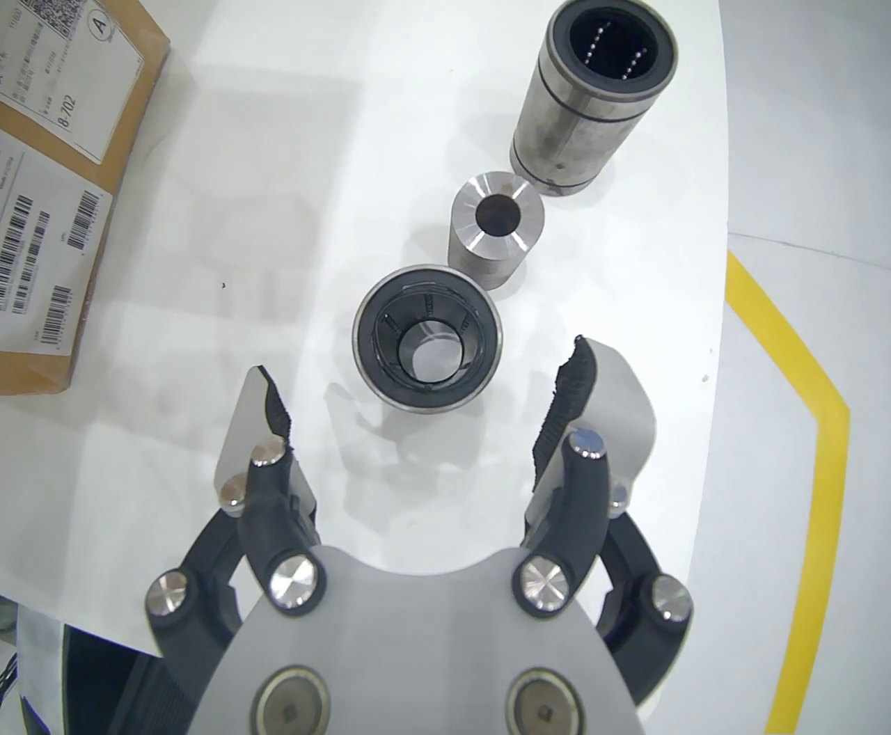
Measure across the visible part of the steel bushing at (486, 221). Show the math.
Physical size ≈ 3.7 cm
Opposite edges: (454, 200), (530, 250)
Size in the image = √((530 − 454)² + (250 − 200)²) = 91 px
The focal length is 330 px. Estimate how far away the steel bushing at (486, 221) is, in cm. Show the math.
Depth = focal length × physical size / size in the image = 330 × 3.7 / 91 = 13.4 cm
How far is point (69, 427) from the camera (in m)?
0.18
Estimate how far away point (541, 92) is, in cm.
13.0
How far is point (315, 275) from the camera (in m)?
0.18
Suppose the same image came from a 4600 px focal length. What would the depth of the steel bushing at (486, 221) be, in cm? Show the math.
Depth = focal length × physical size / size in the image = 4600 × 3.7 / 91 = 187.0 cm
